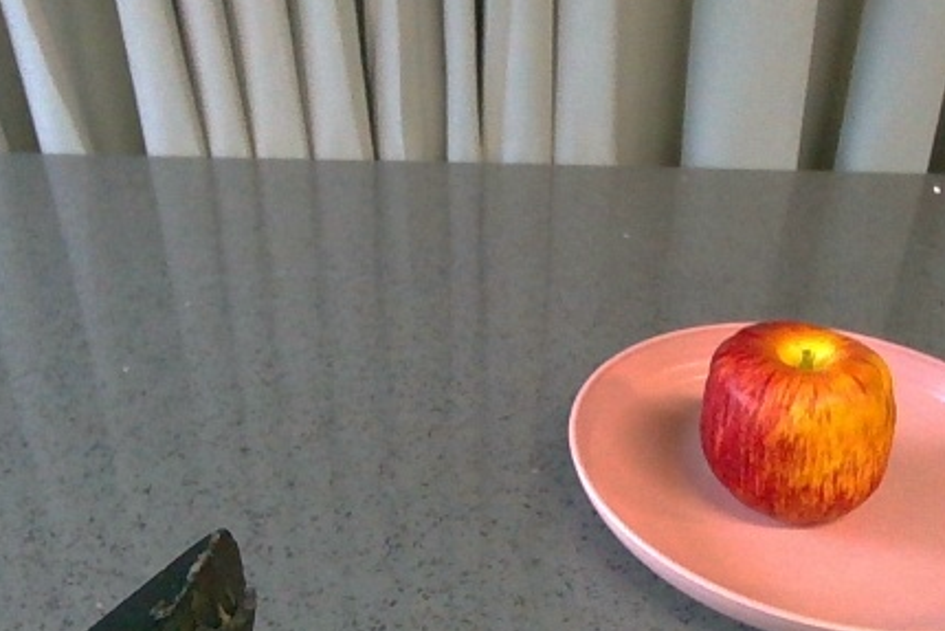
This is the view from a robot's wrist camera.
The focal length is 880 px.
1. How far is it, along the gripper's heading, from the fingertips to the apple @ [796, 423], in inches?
6.6 inches
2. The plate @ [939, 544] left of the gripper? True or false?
false
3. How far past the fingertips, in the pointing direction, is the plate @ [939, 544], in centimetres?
16.9 centimetres
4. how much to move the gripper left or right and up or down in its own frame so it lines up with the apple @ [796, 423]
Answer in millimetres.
85 millimetres right; 98 millimetres down
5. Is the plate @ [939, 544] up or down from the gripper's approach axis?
down
